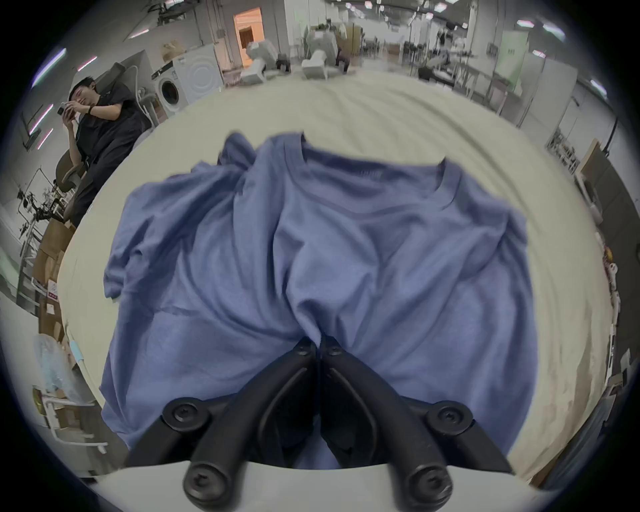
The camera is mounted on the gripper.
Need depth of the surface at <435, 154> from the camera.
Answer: 133 millimeters from the camera.
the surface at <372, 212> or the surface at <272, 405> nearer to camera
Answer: The surface at <272, 405> is closer to the camera.
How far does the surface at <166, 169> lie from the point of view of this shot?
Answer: About 149 millimeters from the camera.
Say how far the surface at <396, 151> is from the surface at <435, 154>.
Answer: I'd say 40 millimeters.
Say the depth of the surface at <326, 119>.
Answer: About 161 millimeters.
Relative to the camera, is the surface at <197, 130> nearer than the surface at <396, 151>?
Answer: No
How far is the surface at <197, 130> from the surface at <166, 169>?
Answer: 90 millimeters
